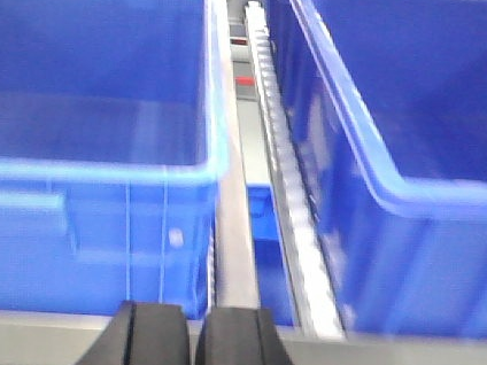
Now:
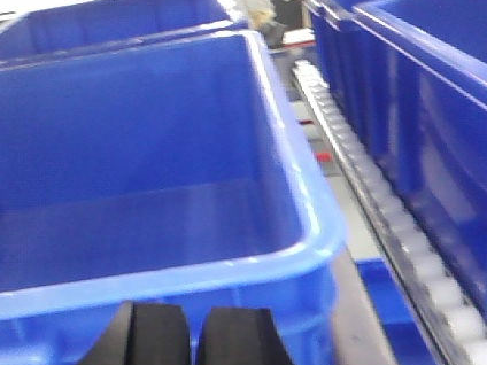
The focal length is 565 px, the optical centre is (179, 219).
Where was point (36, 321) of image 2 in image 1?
[55, 182]
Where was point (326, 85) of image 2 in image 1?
[267, 33]
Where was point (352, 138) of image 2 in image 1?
[274, 86]
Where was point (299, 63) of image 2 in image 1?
[251, 4]
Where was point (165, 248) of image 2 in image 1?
[116, 148]
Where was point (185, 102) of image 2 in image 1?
[150, 34]
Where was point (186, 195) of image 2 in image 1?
[137, 108]
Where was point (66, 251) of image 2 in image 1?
[38, 135]
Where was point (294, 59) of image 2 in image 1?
out of view
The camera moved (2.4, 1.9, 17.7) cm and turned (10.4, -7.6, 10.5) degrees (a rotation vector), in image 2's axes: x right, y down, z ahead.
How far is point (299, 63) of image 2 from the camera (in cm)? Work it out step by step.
Same point in image 1: (251, 4)
Lens distortion: small
With the camera's turn undone = (251, 4) rotated by (-10.4, 7.6, -10.5) degrees = (292, 96)
Parallax in y = 96 - 63 = 33 px
Pixels from centre = 96 - 219 = -123 px
Depth = (focal length × move down - pixels from centre × move ahead) / parallax = (565 × 1.9 - (-123) × 17.7) / 33 = (1073.5 - (-2177.1)) / 33 = 3250.6 / 33 = 98.5 cm
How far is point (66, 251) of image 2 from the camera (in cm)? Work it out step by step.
Same point in image 1: (38, 135)
Lens distortion: small
With the camera's turn undone = (38, 135) rotated by (-10.4, 7.6, -10.5) degrees = (113, 258)
Parallax in x = 113 - 66 = 47 px
Pixels from centre = 113 - 179 = -66 px
Depth = (focal length × move right - pixels from centre × move ahead) / parallax = (565 × 2.4 - (-66) × 17.7) / 47 = (1356 - (-1168.2)) / 47 = 2524.2 / 47 = 53.7 cm
